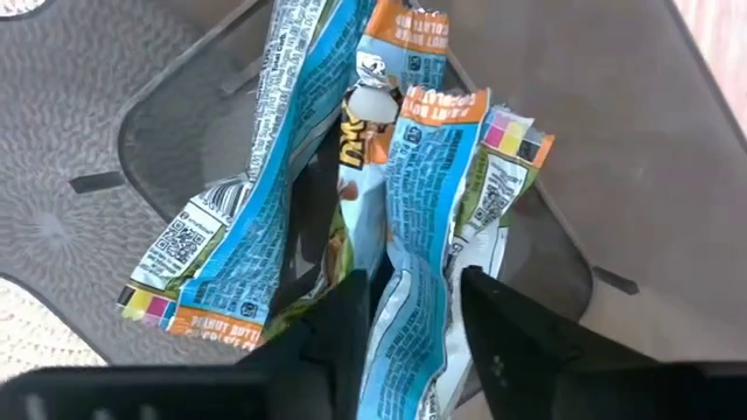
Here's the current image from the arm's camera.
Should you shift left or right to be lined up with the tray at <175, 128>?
Left

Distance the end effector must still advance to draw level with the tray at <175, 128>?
0.046 m

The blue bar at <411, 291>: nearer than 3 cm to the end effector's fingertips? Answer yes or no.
Yes

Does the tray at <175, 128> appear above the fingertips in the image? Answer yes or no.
Yes

